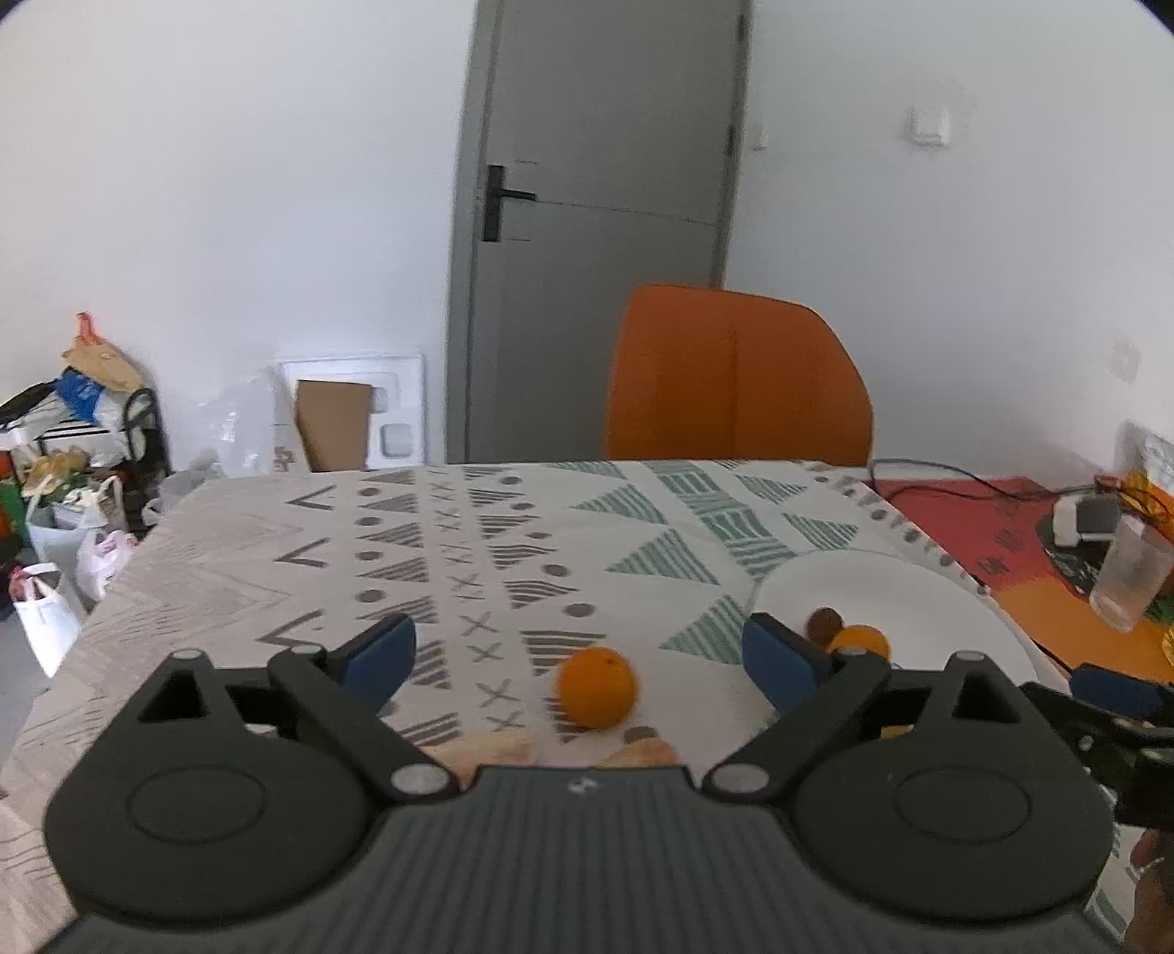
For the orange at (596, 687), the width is 41 millimetres.
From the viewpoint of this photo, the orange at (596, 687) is 255 millimetres away.
